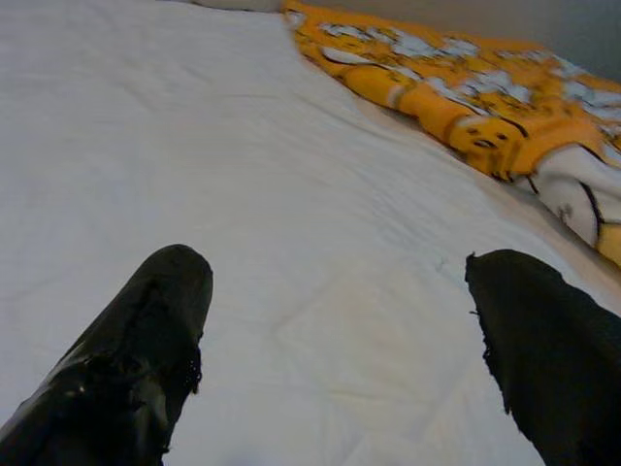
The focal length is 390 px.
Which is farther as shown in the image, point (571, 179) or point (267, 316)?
point (571, 179)

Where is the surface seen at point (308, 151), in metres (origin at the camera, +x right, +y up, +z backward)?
(-0.001, 0.108, -0.531)

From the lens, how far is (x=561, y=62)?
118.2 centimetres

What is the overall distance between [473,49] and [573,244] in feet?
2.801

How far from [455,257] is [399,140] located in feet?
0.827

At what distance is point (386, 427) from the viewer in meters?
0.270

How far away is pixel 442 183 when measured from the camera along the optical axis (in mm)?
527

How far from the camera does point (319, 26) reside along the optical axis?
3.190ft

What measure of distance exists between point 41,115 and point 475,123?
57.0cm

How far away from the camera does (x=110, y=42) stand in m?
0.712

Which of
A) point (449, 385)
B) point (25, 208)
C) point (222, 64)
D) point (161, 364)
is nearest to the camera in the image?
point (161, 364)

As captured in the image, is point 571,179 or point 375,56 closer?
point 571,179

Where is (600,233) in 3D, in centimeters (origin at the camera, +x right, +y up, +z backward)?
(31.3, 0.0, -42.6)

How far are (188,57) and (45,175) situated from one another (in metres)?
0.416

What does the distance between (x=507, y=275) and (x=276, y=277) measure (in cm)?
27.5

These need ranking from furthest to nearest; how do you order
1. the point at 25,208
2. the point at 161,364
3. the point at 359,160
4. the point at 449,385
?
the point at 359,160
the point at 25,208
the point at 449,385
the point at 161,364

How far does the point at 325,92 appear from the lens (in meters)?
0.703

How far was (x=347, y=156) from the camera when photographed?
538 millimetres

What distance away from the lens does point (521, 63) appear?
3.541 feet

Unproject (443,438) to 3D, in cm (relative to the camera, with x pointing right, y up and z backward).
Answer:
(9.3, -14.0, -27.2)

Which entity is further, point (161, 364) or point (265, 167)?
point (265, 167)

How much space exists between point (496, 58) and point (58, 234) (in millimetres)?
1141

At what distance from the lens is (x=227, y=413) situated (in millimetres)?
257
